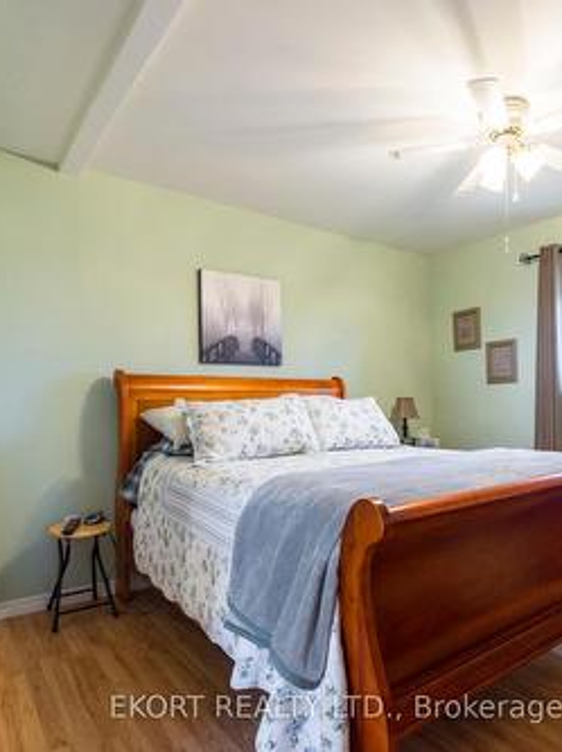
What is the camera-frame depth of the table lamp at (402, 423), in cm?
428.1
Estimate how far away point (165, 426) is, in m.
2.861
